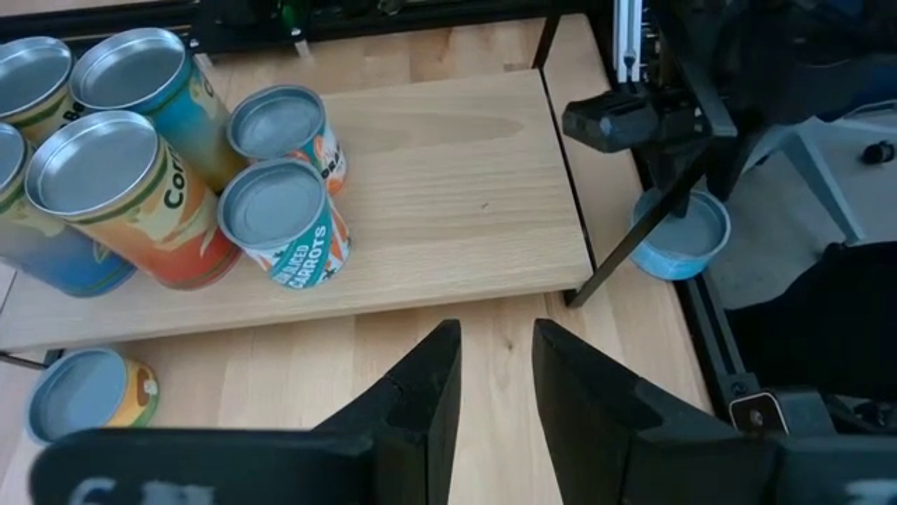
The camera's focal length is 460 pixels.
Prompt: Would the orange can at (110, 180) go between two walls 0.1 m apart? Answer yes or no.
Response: yes

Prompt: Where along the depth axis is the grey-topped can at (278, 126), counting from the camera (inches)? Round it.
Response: around 12 in

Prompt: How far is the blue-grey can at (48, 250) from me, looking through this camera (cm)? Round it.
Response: around 26 cm

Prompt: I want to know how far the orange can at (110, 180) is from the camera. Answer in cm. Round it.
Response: around 23 cm

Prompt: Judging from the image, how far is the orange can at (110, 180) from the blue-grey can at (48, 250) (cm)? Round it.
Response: around 8 cm

